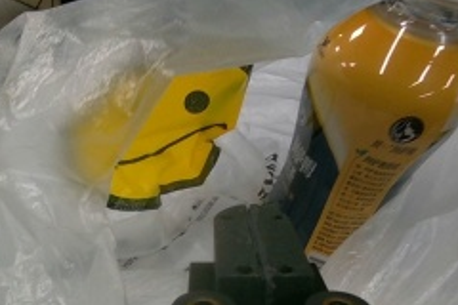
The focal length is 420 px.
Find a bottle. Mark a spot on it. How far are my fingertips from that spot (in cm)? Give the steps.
Where the fingertips would meet: pixel (243, 241), depth ≈ 11.4 cm
Bottle: pixel (388, 92), depth ≈ 13.5 cm
Forward = object depth - fingertip depth = 13.5 - 11.4 = 2.1 cm
Right of the fingertips ≈ 4.9 cm
Down from the fingertips ≈ -4.7 cm
Straight-line distance = sqrt(forward^2 + right^2 + down^2) = sqrt(2.1^2 + 4.9^2 + (-4.7)^2) = 7.1 cm
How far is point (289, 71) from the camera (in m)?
0.411
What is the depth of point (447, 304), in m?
0.231
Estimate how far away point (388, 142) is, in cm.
14.3
